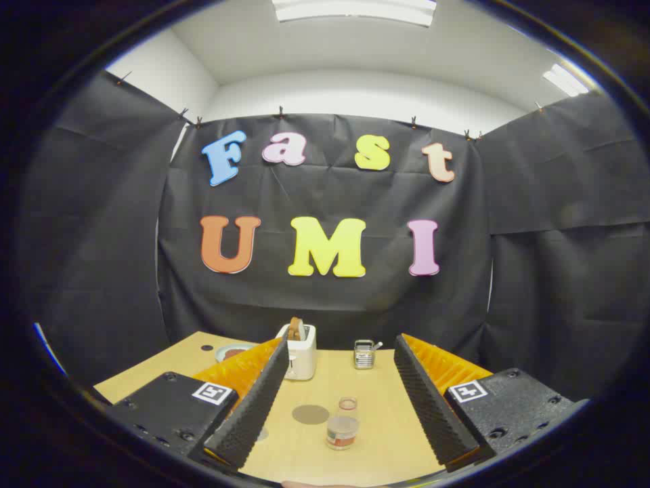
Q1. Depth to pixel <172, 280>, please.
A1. 97.1 cm

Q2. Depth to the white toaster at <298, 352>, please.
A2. 58.5 cm

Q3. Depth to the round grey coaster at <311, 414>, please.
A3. 40.4 cm

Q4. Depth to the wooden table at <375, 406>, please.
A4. 43.0 cm

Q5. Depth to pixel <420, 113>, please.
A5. 115.5 cm

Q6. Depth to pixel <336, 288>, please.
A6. 96.7 cm

